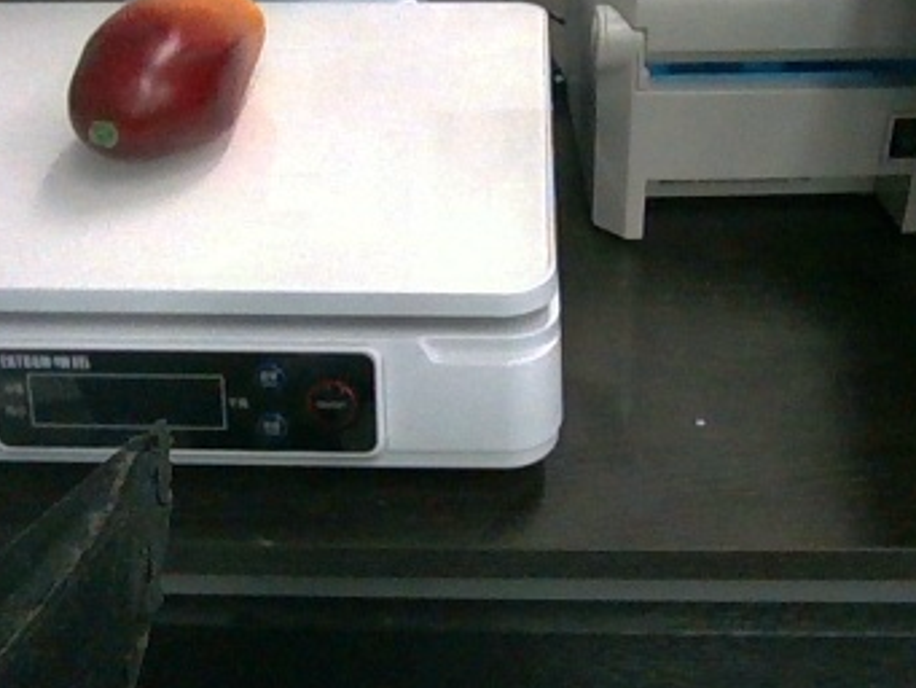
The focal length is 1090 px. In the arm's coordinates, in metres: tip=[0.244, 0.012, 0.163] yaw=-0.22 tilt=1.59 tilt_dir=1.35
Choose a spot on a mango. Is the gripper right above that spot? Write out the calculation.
Mango: pixel (165, 71)
Going straight down, the gripper lands: below the picture
Gap right in the picture ≈ -0.139 m
Gap up in the picture ≈ 0.300 m
Picture right, in the arm's axes = (cos(yaw), sin(yaw)) = (cos(-0.22), sin(-0.22)) = (0.976, -0.218)
Picture up, in the arm's axes = (-sin(yaw), cos(yaw)) = (0.218, 0.976)
Move = gap right · picture right + gap up · picture up = -0.139 · (0.976, -0.218) + 0.300 · (0.218, 0.976) = (-0.070, 0.323) m
New position = tip + move = (0.244, 0.012) + (-0.070, 0.323) = (0.174, 0.335) m
Length of the move = √((-0.070)² + 0.323²) = 0.330 m
Lined up (within 0.02 m)? 0.330 ≥ 0.02, so no
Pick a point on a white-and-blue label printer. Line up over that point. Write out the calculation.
White-and-blue label printer: pixel (774, 22)
Going straight down, the gripper lands: below the picture
Gap right in the picture ≈ 0.108 m
Gap up in the picture ≈ 0.394 m
Picture right, in the arm's axes = (cos(yaw), sin(yaw)) = (cos(-0.22), sin(-0.22)) = (0.976, -0.218)
Picture up, in the arm's axes = (-sin(yaw), cos(yaw)) = (0.218, 0.976)
Move = gap right · picture right + gap up · picture up = 0.108 · (0.976, -0.218) + 0.394 · (0.218, 0.976) = (0.191, 0.361) m
New position = tip + move = (0.244, 0.012) + (0.191, 0.361) = (0.435, 0.373) m
Length of the move = √(0.191² + 0.361²) = 0.408 m
Lined up before the move (within 0.02 m)? 0.408 ≥ 0.02, so no
